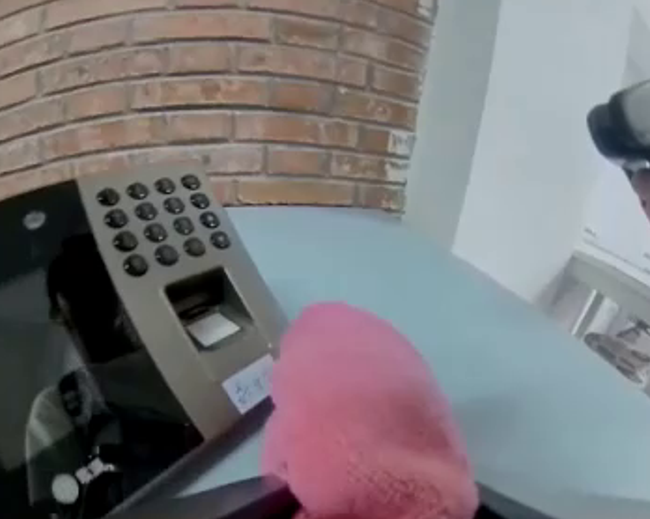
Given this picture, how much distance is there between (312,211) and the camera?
0.538 meters

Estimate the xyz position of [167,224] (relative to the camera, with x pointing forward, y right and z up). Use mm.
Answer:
(123, -71, 18)

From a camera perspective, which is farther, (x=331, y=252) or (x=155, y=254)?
(x=331, y=252)

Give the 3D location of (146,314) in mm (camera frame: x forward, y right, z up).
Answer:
(101, -70, -18)

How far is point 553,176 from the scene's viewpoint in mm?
472

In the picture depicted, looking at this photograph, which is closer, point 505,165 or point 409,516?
point 409,516

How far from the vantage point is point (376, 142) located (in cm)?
56.6

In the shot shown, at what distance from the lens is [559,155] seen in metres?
0.456

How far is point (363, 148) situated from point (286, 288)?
0.410 m

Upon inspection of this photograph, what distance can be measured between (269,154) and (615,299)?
81.4 cm

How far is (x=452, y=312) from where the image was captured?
0.232 m

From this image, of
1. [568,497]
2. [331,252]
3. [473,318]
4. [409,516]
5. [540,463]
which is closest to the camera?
[409,516]

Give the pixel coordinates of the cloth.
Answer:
(376, 463)

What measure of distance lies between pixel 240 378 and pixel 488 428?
0.130m

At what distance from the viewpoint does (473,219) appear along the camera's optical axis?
1.532ft

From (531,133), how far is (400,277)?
402mm

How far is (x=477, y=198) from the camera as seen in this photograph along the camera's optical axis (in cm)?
45.3

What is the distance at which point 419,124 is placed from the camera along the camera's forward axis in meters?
0.567
